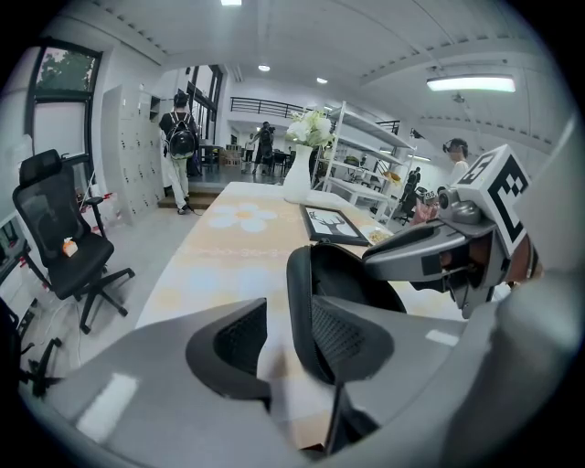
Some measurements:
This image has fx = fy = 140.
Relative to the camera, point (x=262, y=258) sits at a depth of 228 millimetres.
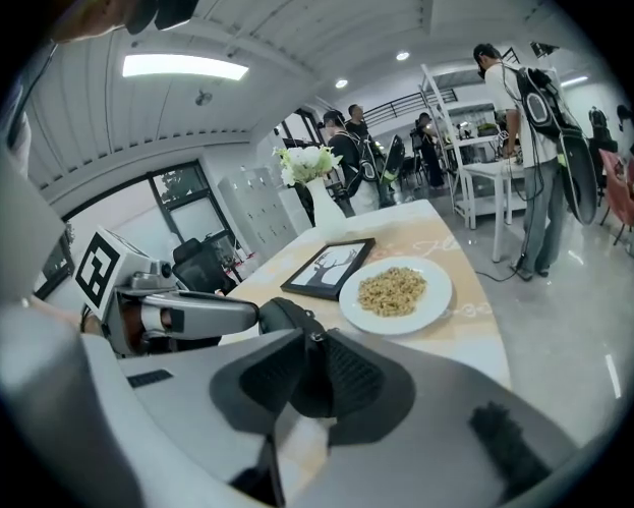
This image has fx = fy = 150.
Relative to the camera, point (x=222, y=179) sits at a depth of 2143 millimetres.
